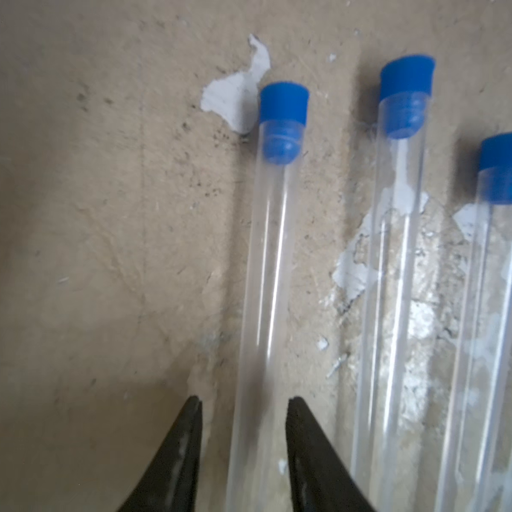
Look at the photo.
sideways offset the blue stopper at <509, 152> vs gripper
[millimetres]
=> right 87 millimetres
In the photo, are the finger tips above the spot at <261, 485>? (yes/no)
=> yes
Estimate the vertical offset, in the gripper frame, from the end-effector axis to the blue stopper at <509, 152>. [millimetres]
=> up 73 millimetres
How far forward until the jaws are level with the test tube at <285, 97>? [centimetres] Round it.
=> around 4 centimetres
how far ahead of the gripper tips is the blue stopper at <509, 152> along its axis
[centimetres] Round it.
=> around 4 centimetres
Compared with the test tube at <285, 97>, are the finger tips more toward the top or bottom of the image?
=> bottom
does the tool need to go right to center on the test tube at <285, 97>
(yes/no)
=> yes
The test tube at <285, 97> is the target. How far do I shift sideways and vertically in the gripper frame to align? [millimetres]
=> right 12 millimetres, up 88 millimetres
